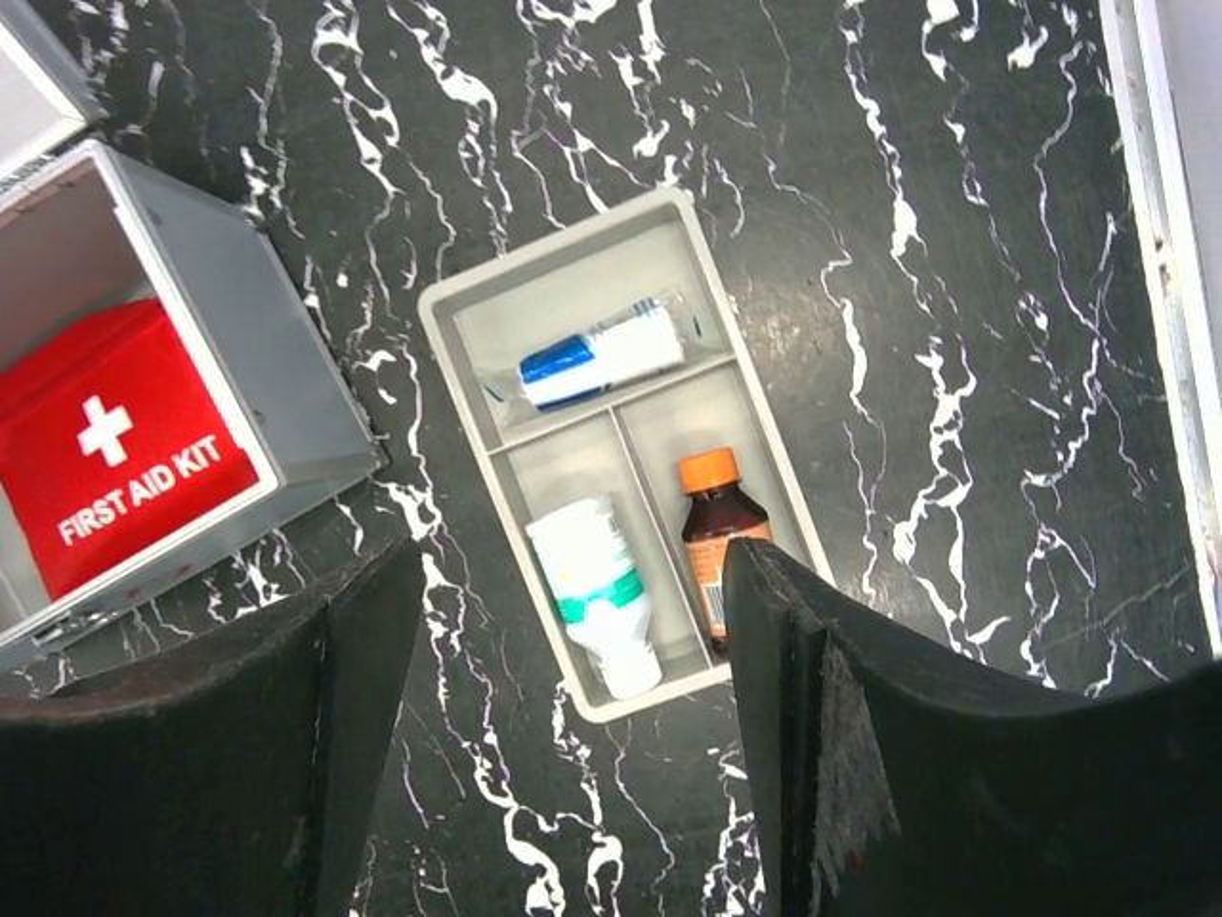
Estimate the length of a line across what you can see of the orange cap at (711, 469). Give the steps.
Actual size ~ 2.8 cm
Edge pixels: (680, 477), (736, 463)
Apparent size = sqrt((736 - 680)**2 + (477 - 463)**2) = 58 px
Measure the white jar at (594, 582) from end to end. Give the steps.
Actual size ~ 10.3 cm
Edge pixels: (564, 506), (639, 694)
Apparent size = sqrt((639 - 564)**2 + (694 - 506)**2) = 202 px
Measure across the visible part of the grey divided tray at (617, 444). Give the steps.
Actual size ~ 23.4 cm
Edge pixels: (547, 239), (720, 680)
Apparent size = sqrt((720 - 547)**2 + (680 - 239)**2) = 474 px
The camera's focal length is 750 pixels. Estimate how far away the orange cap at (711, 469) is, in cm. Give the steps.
Depth = focal length * actual size / apparent size = 750 * 2.8 / 58 = 36.2 cm
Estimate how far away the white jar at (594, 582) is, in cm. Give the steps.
Depth = focal length * actual size / apparent size = 750 * 10.3 / 202 = 38.2 cm
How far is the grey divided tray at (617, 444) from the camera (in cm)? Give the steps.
Depth = focal length * actual size / apparent size = 750 * 23.4 / 474 = 37.0 cm
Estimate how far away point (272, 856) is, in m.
0.08
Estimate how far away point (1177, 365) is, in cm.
37.4
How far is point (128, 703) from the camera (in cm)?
6.4
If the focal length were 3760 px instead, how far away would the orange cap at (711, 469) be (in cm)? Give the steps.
Depth = focal length * actual size / apparent size = 3760 * 2.8 / 58 = 181.5 cm
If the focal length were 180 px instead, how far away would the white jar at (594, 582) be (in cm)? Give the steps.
Depth = focal length * actual size / apparent size = 180 * 10.3 / 202 = 9.2 cm
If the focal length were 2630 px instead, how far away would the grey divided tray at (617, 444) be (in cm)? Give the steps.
Depth = focal length * actual size / apparent size = 2630 * 23.4 / 474 = 129.8 cm
